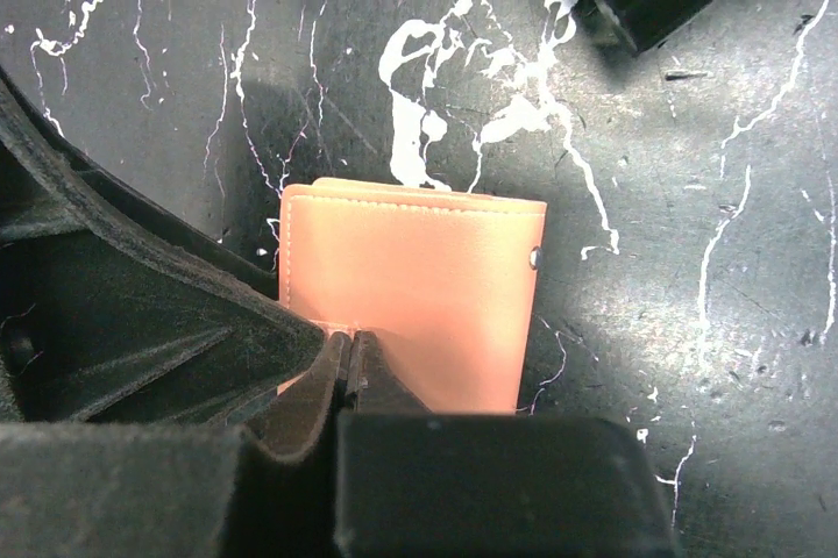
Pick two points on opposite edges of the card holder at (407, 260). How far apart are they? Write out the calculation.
True span ≈ 7.6 cm
Edges: (280, 280), (529, 312)
Span in pixels = √((529 − 280)² + (312 − 280)²) = 251 px
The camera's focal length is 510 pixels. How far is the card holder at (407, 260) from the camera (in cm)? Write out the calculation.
Distance = focal length × true span / span in pixels = 510 × 7.6 / 251 = 15.4 cm
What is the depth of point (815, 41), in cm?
12.0
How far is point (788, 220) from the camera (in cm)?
12.9
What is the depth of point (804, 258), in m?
0.129
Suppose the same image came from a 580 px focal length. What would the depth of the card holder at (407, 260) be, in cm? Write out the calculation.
Distance = focal length × true span / span in pixels = 580 × 7.6 / 251 = 17.6 cm
